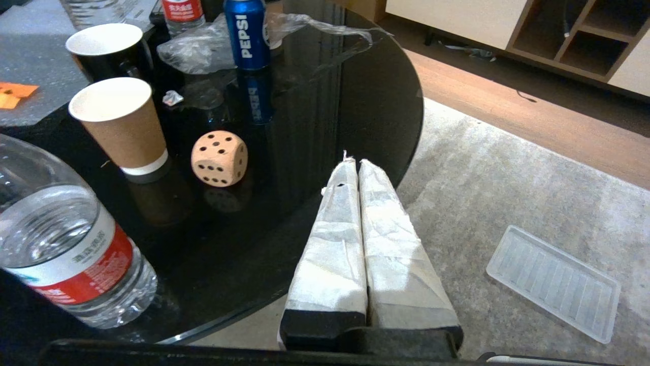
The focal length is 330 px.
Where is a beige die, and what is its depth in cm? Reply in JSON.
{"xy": [220, 151], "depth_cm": 36.8}
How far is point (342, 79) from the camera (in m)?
0.558
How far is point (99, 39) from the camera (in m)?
0.435
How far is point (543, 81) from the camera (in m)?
1.395
